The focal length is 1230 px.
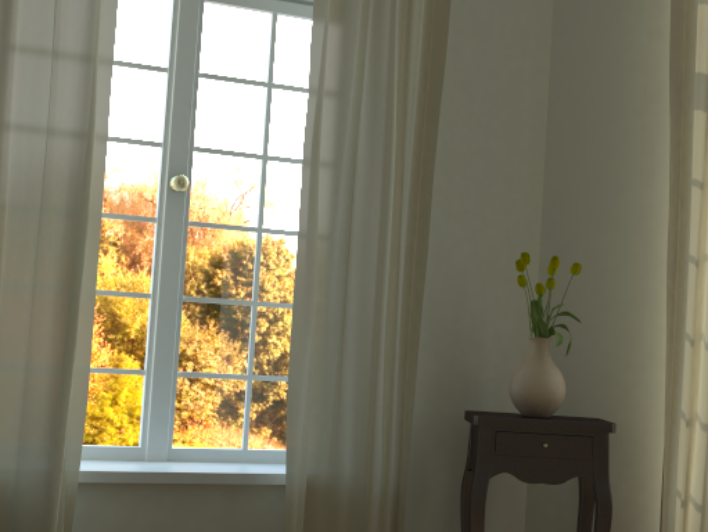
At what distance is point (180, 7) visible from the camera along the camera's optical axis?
4.75 m

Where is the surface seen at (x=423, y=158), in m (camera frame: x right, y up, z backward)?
(0.26, 0.40, -4.60)

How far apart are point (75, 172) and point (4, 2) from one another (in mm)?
600

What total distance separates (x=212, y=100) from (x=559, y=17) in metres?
1.45

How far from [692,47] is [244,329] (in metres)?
2.04

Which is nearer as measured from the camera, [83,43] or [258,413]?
[83,43]

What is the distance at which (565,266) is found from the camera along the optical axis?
4.91m

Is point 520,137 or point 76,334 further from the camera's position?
point 520,137

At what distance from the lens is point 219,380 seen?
479 cm

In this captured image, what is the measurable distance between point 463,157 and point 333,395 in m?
1.10

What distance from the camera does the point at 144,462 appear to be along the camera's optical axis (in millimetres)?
4620

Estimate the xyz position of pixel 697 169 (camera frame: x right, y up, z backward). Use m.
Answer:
(1.29, 0.36, -4.56)

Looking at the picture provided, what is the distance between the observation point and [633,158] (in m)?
4.83

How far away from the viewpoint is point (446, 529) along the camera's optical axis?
477 cm

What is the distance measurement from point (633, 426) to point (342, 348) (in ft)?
3.98

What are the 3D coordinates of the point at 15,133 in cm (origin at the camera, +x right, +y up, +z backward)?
(-111, 44, -409)

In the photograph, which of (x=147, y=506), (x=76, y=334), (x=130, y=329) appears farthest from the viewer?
(x=130, y=329)

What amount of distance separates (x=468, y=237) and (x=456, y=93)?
57 centimetres

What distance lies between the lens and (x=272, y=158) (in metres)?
4.89

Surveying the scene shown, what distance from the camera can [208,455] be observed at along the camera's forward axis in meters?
4.75

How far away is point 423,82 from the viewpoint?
15.2 feet

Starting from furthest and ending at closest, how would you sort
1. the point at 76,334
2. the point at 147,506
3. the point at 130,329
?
the point at 130,329 → the point at 147,506 → the point at 76,334

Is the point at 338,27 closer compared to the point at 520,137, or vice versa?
the point at 338,27
